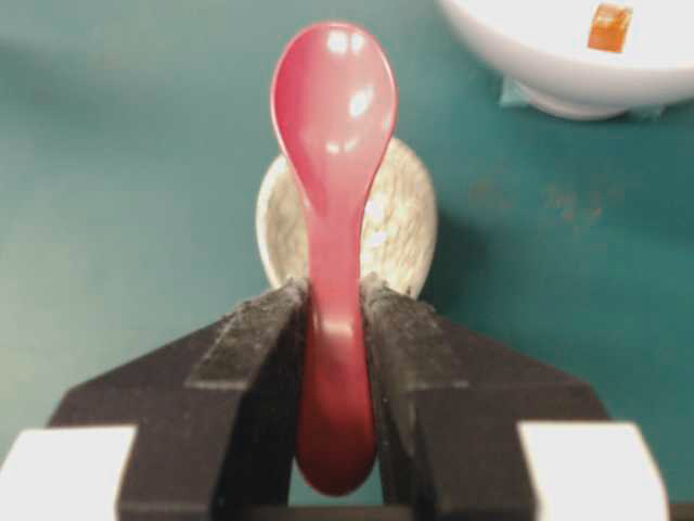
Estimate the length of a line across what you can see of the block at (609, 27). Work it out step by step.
Real size ≈ 1.5 cm
Edge pixels: (591, 24), (626, 31)
Size in pixels = √((626 - 591)² + (31 - 24)²) = 36 px
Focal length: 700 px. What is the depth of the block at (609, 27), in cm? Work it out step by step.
Depth = focal length × real size / size in pixels = 700 × 1.5 / 36 = 29.2 cm
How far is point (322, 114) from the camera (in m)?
0.166
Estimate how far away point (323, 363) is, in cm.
15.5
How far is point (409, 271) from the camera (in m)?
0.244
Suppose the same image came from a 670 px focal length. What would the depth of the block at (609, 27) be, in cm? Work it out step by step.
Depth = focal length × real size / size in pixels = 670 × 1.5 / 36 = 27.9 cm
